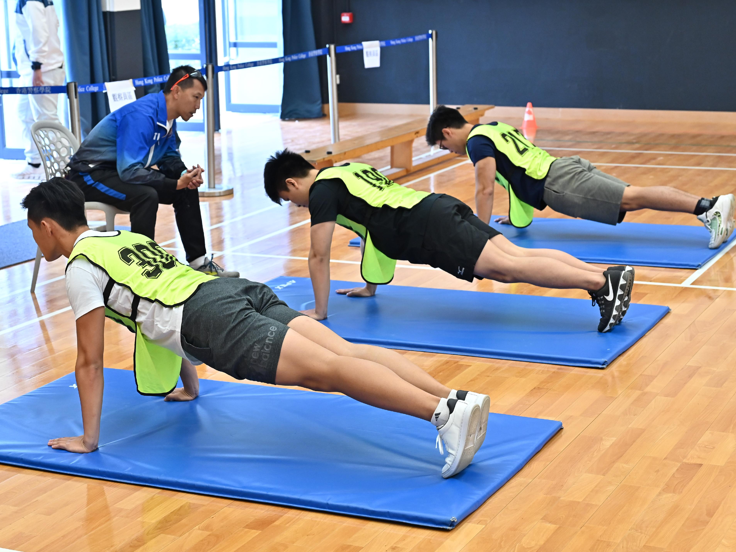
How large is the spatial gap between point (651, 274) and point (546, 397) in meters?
1.66

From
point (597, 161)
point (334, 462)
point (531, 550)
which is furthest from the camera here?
point (597, 161)

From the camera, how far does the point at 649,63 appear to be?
9.52 metres

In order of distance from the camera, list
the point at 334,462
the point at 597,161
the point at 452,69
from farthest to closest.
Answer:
the point at 452,69 → the point at 597,161 → the point at 334,462

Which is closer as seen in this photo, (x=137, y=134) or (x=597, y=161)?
(x=137, y=134)

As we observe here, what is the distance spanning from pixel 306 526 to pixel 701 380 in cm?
156

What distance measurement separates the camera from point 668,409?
2931mm

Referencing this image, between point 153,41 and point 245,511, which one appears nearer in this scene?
point 245,511

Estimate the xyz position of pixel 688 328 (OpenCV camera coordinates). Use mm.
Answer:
(1247, 206, 3686)

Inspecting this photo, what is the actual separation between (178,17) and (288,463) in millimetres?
8195

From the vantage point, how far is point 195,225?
4.61 meters

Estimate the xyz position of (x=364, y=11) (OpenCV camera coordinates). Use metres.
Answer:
(-0.04, -3.01, 10.75)

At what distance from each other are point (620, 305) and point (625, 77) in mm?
6667

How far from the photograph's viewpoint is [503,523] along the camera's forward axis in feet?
7.43

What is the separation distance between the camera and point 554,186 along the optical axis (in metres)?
4.78

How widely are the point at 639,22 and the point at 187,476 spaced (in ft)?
27.2

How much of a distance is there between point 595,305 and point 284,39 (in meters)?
7.36

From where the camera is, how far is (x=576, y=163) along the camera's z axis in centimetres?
483

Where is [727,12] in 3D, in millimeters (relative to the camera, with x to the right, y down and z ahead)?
(3469, -2544, 9130)

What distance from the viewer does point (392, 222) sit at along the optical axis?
147 inches

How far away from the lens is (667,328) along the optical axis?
12.1 feet

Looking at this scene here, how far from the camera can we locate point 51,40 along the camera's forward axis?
712 centimetres

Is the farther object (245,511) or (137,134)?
(137,134)
